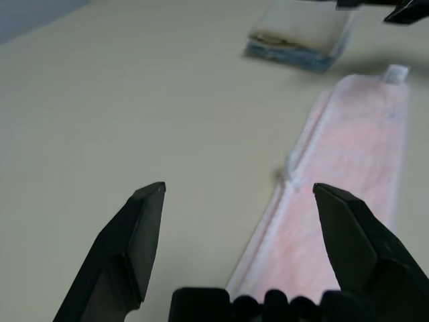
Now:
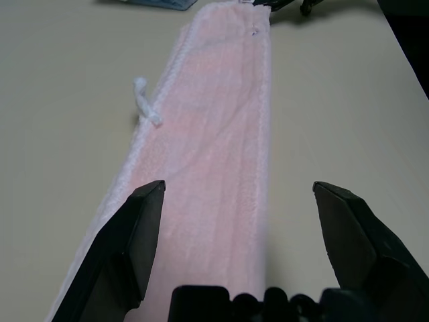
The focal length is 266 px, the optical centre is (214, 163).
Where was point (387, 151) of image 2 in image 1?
out of view
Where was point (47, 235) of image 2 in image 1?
[214, 254]
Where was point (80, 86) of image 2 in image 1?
[238, 138]
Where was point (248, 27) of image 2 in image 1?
[387, 107]
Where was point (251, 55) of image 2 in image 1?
[385, 136]
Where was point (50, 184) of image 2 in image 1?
[216, 215]
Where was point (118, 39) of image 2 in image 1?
[268, 99]
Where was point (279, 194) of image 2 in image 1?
hidden
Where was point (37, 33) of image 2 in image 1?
[206, 83]
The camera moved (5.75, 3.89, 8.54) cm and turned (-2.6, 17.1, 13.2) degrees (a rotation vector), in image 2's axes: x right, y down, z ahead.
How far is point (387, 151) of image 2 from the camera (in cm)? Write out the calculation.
Match in image 1: out of view, so can't triangulate
Estimated depth: about 23.1 cm
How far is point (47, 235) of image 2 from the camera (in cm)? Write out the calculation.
Match in image 1: (214, 254)
Lens distortion: small
With the camera's turn undone = (214, 254) rotated by (2.6, -17.1, -13.2) degrees = (154, 250)
Shift in x = 154 - 47 = 107 px
Pixels from centre = 154 - 214 = -60 px
Depth = (focal length * move right - pixels from centre * move ahead) / shift = (266 * 5.75 - (-60) * 8.54) / 107 = (1529.5 - (-512.4)) / 107 = 2041.9 / 107 = 19.1 cm
